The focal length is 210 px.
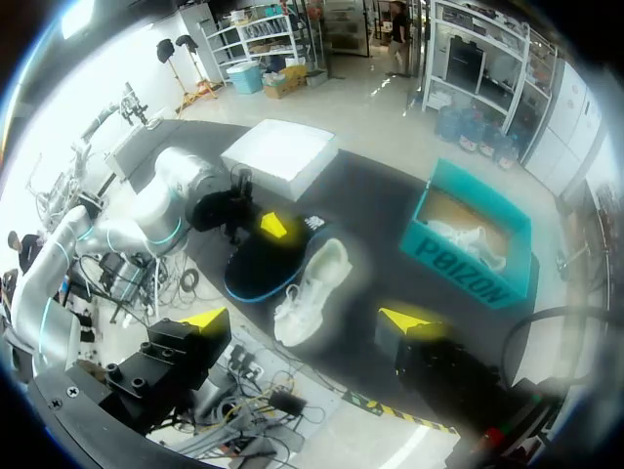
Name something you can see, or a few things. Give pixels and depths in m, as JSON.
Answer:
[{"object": "shoe", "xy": [314, 283], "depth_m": 0.451}]

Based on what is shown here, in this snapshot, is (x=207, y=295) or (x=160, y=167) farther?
(x=207, y=295)

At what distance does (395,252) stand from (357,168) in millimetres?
350

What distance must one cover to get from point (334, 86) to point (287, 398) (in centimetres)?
386.3

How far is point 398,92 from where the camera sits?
2486mm

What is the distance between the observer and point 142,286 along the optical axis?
1452 millimetres

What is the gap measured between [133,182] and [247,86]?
2983mm

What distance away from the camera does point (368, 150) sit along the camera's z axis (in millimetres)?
1897

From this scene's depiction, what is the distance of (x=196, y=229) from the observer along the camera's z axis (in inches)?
11.65

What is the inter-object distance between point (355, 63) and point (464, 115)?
323.6 centimetres

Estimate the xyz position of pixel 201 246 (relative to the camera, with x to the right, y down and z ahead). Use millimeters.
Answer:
(-398, 43, 670)

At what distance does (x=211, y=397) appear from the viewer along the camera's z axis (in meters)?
0.751

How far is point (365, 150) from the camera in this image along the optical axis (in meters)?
1.904

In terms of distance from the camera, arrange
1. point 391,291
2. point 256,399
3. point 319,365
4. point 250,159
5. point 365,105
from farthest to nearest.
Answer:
point 365,105 > point 256,399 > point 250,159 > point 391,291 > point 319,365

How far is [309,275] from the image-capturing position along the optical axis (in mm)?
481

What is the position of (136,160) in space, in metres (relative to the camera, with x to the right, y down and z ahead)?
(-1.494, -0.640, 1.199)

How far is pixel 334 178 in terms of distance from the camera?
2.379 feet

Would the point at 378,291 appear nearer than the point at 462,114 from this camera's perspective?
Yes
